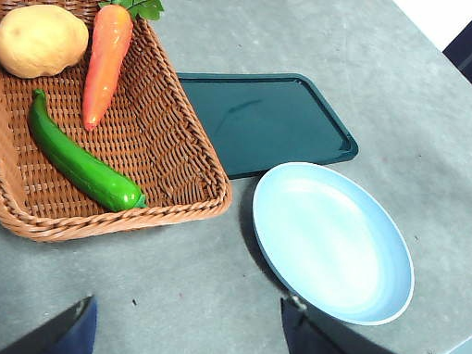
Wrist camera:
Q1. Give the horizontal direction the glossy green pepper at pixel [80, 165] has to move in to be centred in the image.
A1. Right

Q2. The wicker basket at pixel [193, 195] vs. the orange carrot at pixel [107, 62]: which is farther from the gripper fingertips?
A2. The orange carrot

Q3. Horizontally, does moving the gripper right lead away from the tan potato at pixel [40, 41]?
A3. Yes

